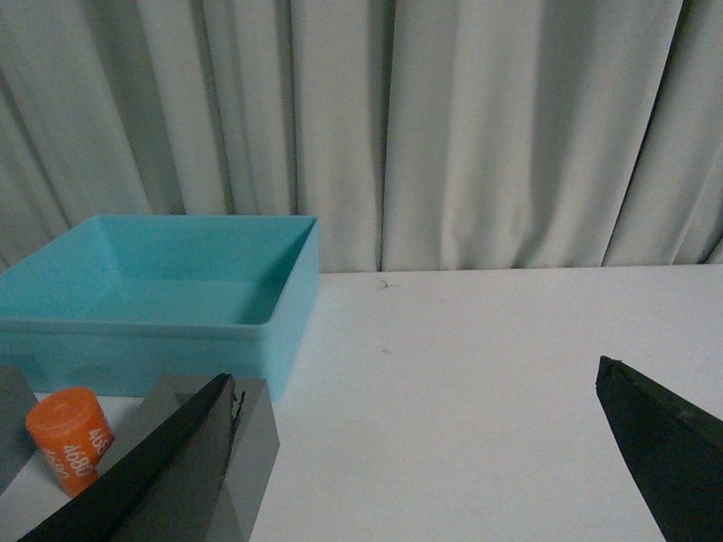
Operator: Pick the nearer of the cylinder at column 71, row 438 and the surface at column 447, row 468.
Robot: the cylinder at column 71, row 438
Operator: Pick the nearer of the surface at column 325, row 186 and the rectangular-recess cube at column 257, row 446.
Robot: the rectangular-recess cube at column 257, row 446
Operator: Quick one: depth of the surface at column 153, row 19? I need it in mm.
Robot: approx. 463 mm
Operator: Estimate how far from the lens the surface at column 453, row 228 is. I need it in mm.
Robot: approx. 616 mm
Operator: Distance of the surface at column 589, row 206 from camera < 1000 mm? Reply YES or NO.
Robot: YES
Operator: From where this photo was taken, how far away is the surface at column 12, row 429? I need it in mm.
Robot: approx. 374 mm
